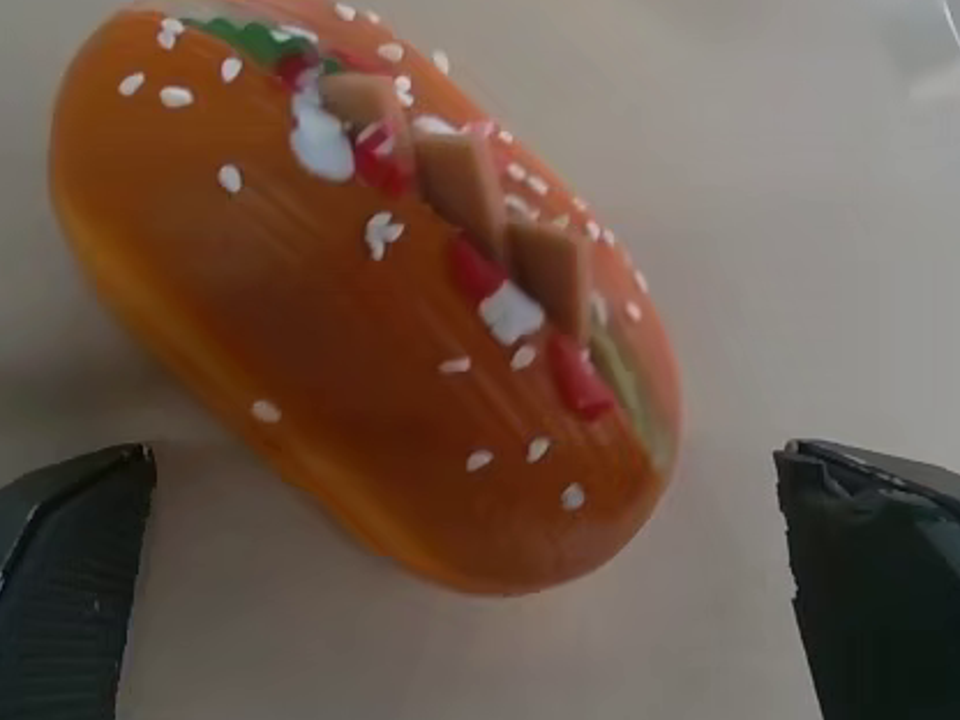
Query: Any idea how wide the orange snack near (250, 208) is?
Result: 4.1 cm
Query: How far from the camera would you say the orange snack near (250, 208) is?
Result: 8.6 cm
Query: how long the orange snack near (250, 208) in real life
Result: 7.7 cm
